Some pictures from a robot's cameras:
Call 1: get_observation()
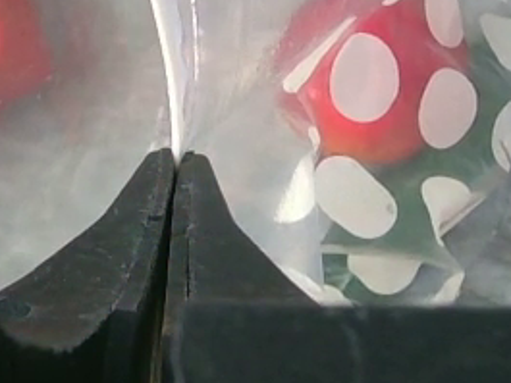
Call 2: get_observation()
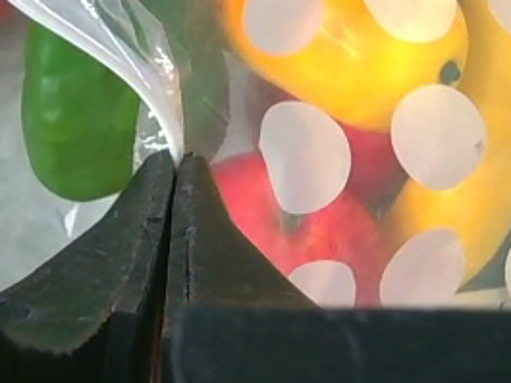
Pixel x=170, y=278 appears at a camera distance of 9.0 cm.
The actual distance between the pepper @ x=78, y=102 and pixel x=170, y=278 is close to 13.5 cm.
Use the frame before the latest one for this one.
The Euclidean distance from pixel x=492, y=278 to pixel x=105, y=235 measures 28.2 cm.
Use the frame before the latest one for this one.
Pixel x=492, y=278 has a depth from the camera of 35.2 cm.
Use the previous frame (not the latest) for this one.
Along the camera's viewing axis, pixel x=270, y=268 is 9.2 cm out.
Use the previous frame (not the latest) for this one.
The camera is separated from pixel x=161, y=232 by 10.4 cm.
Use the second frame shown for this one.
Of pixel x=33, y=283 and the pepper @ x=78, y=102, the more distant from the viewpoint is the pepper @ x=78, y=102.
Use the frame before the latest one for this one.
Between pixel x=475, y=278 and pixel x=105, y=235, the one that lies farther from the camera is pixel x=475, y=278.
